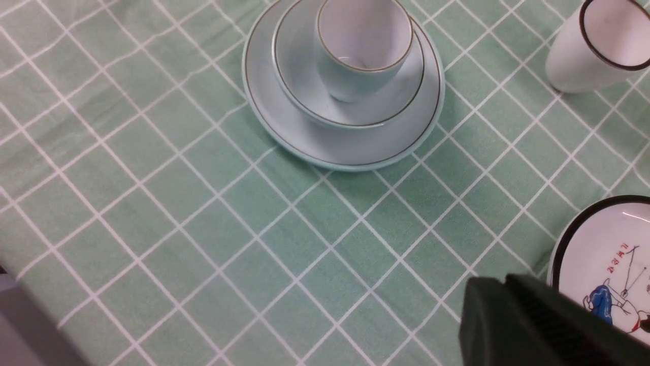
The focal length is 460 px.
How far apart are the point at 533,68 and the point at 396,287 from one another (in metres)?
0.267

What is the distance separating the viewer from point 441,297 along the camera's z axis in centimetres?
39.4

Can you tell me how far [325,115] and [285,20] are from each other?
8.4 cm

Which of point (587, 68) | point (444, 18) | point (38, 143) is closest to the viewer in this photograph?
point (38, 143)

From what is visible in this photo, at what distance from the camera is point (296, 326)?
1.206 feet

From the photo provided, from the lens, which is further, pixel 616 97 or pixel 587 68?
pixel 616 97

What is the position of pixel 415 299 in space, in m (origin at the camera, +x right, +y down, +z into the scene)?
(0.069, 0.091, 0.389)

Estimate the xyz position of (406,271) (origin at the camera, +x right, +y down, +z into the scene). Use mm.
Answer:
(62, 68, 395)

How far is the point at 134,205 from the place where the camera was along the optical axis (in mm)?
371

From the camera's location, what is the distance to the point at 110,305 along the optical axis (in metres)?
0.348

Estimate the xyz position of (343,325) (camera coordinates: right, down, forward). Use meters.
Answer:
(0.008, 0.108, 0.374)

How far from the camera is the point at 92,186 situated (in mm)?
369

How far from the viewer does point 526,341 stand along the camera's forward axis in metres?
0.088

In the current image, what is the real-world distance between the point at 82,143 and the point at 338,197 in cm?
21.5

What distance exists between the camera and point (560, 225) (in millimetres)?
430

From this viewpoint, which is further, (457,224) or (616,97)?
(616,97)

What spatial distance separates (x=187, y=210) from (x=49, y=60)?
175 mm

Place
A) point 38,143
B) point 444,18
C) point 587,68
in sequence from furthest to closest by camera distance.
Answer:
point 444,18 → point 587,68 → point 38,143

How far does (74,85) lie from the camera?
1.271 feet

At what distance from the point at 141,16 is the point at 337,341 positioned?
1.085 ft

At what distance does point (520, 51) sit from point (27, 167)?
46.3cm

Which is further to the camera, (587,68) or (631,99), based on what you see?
(631,99)

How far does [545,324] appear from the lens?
98 millimetres
